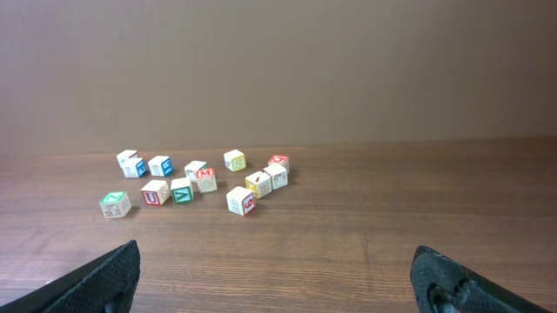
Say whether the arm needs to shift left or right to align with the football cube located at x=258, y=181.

Left.

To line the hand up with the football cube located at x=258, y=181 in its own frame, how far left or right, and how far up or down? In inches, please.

Left by 1.2 in; down by 6.0 in.

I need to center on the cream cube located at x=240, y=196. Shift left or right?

Left.

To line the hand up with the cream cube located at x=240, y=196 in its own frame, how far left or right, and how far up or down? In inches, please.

Left by 2.1 in; down by 6.1 in.

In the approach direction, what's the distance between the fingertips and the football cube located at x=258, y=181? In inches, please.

12.6 in.

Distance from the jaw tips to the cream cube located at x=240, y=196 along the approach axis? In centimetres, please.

28.0 cm.

